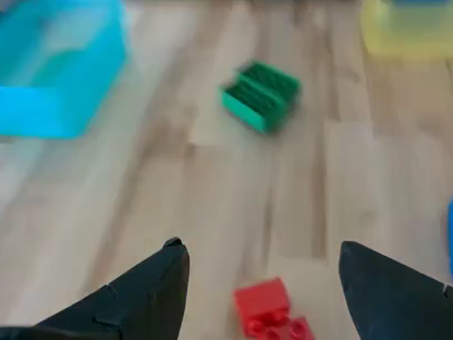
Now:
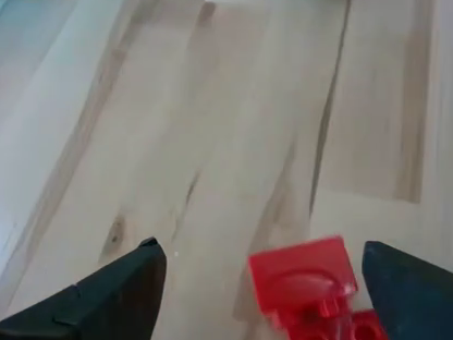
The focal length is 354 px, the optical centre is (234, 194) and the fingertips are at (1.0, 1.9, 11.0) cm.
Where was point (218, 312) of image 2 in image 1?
[214, 334]
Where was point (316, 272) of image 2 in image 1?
[270, 299]
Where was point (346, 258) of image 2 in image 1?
[285, 289]
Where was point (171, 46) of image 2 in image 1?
[169, 172]
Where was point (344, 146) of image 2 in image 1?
[281, 230]
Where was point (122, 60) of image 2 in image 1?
[136, 182]
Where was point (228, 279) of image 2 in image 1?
[219, 314]
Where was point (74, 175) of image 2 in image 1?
[113, 256]
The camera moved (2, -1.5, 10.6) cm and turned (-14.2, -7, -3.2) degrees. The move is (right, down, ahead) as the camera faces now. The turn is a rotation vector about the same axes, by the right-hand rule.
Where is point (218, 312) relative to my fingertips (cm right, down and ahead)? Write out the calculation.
Match in image 1: (214, 334)
Lens distortion: small
Without the rotation = (214, 334) rotated by (14.2, 7, 3.2) degrees = (252, 240)
Parallax in y = 240 - 312 = -72 px
Pixels from centre = 240 - 194 = 46 px
Depth = (focal length * move down - pixels from centre * move ahead) / parallax = (354 * (-1.5) - 46 * 10.6) / (-72) = (-531 - 487.6) / (-72) = -1018.6 / (-72) = 14.1 cm
Right of the camera = (x - centre x) * depth / focal length = (218 - 234) * 14.1 / 354 = -0.6 cm
Down from the camera = (y - centre y) * depth / focal length = (312 - 194) * 14.1 / 354 = 4.7 cm
Offset = (right, down, depth) - fingertips = (-0.6, 4.7, 14.1) - (1.0, 1.9, 11.0) = (-1.6, 2.8, 3.1) cm
Between the fingers? no
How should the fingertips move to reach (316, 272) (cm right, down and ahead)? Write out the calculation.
Match in image 1: (270, 299)
Lens distortion: small
Without the rotation = (270, 299) rotated by (14.2, 7, 3.2) degrees = (309, 212)
Parallax in y = 212 - 272 = -60 px
Pixels from centre = 212 - 194 = 18 px
Depth = (focal length * move down - pixels from centre * move ahead) / parallax = (354 * (-1.5) - 18 * 10.6) / (-60) = (-531 - 190.8) / (-60) = -721.8 / (-60) = 12.0 cm
Right of the camera = (x - centre x) * depth / focal length = (316 - 234) * 12.0 / 354 = 2.8 cm
Down from the camera = (y - centre y) * depth / focal length = (272 - 194) * 12.0 / 354 = 2.6 cm
Offset = (right, down, depth) - fingertips = (2.8, 2.6, 12.0) - (1.0, 1.9, 11.0) = (1.8, 0.7, 1.0) cm
Between the fingers? maybe
